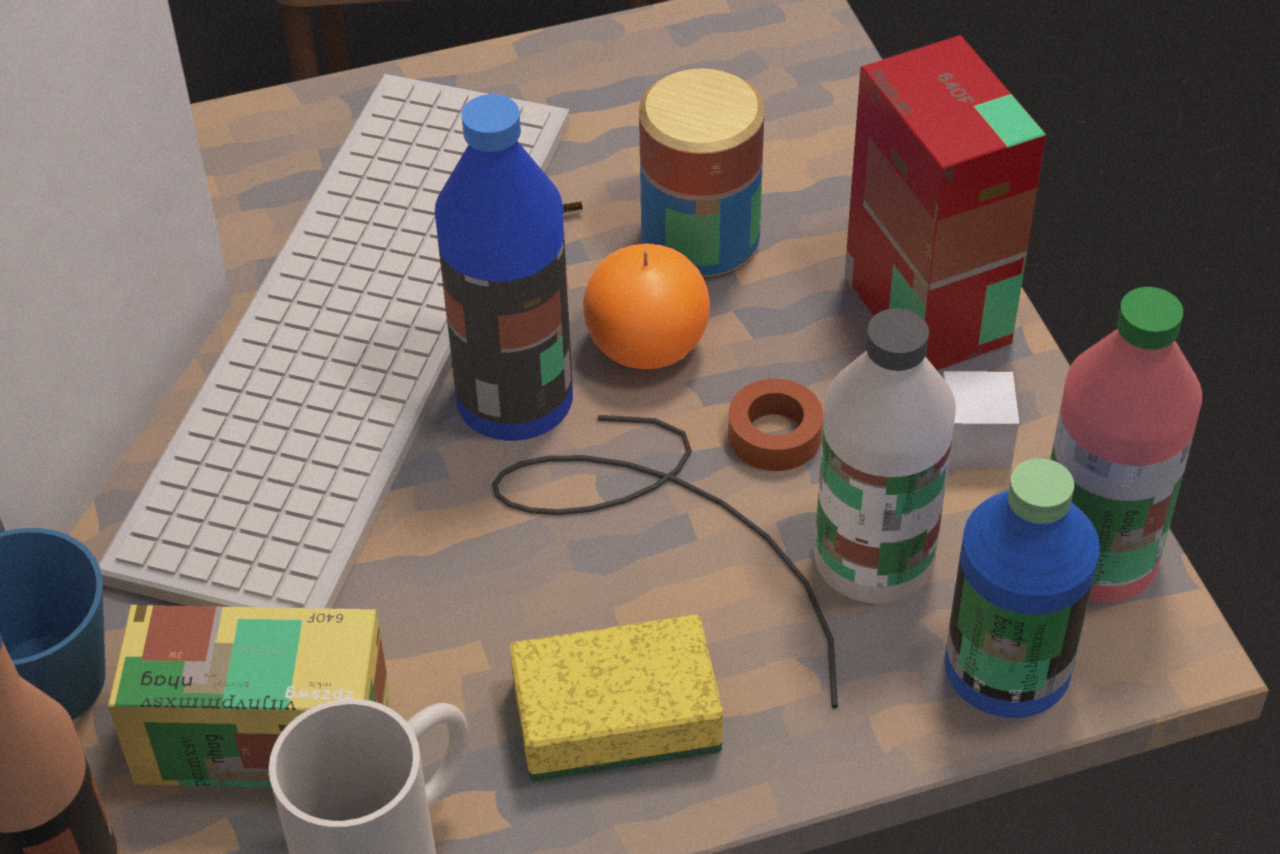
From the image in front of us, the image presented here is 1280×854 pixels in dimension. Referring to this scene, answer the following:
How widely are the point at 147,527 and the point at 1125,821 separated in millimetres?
1207

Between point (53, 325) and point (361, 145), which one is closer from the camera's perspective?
point (53, 325)

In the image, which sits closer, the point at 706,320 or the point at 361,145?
the point at 706,320

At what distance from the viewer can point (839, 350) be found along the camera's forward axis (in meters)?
1.337

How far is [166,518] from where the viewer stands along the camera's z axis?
1239mm

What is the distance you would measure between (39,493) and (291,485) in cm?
13.7

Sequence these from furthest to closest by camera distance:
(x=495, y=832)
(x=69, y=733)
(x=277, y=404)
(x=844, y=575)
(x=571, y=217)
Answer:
(x=571, y=217), (x=277, y=404), (x=844, y=575), (x=495, y=832), (x=69, y=733)

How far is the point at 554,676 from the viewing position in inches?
45.03

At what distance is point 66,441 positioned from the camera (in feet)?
4.009

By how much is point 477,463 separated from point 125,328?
0.692ft

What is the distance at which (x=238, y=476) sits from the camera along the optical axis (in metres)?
1.258

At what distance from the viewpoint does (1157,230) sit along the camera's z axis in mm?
2665

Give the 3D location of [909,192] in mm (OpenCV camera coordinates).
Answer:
(150, -130, 1246)

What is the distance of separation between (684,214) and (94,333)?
35.2 centimetres

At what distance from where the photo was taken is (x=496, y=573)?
1.231 meters

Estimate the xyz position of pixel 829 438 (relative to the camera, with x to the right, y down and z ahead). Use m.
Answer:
(0.097, 0.006, 1.144)

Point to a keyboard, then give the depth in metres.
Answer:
(316, 376), 1.307 metres

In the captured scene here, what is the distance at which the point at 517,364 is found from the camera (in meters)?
1.246
